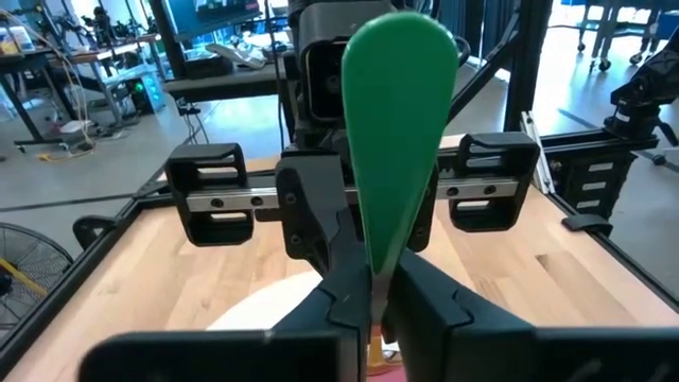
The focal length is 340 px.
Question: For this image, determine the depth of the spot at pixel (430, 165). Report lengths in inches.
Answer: 2.6 in, roughly.

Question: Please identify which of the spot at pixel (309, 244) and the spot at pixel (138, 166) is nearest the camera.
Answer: That's the spot at pixel (309, 244).

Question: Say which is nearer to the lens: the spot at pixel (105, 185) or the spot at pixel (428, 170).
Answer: the spot at pixel (428, 170)

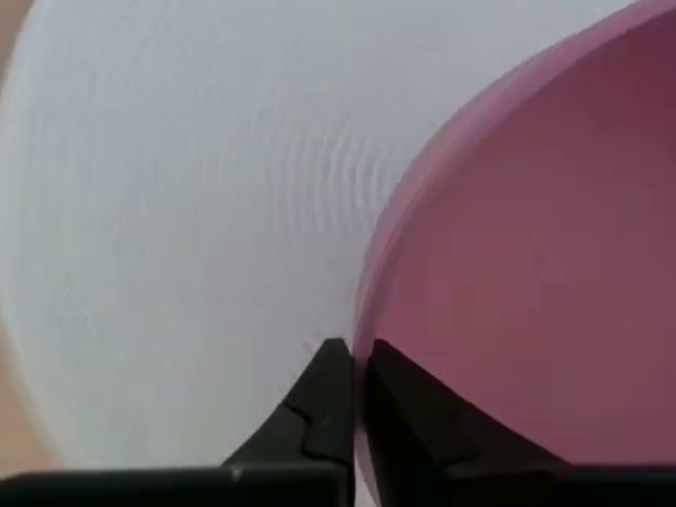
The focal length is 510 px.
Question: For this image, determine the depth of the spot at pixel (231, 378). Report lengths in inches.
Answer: 7.1 in, roughly.

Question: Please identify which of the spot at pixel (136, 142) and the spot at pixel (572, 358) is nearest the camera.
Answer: That's the spot at pixel (572, 358).

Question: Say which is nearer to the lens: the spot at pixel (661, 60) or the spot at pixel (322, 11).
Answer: the spot at pixel (661, 60)

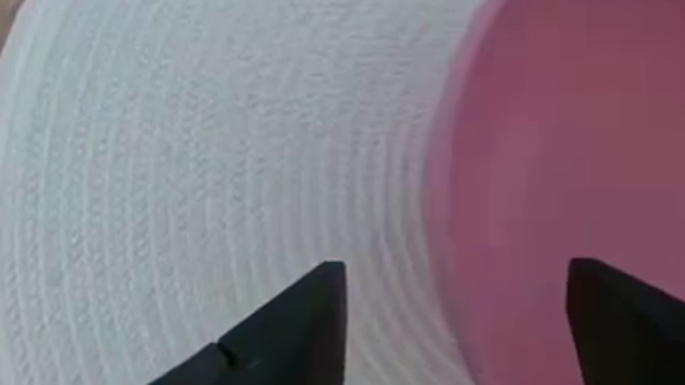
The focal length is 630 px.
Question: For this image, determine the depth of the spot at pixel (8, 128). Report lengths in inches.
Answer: 6.7 in, roughly.

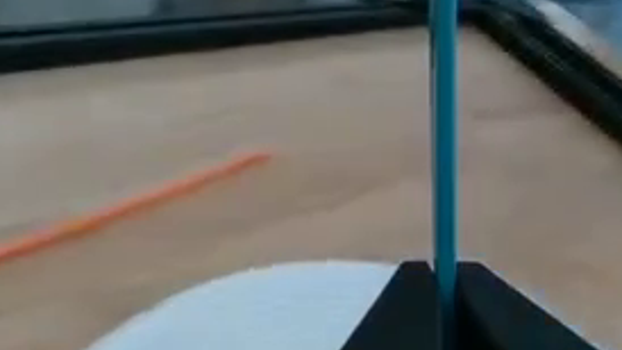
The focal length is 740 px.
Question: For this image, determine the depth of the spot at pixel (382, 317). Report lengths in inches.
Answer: 3.4 in, roughly.

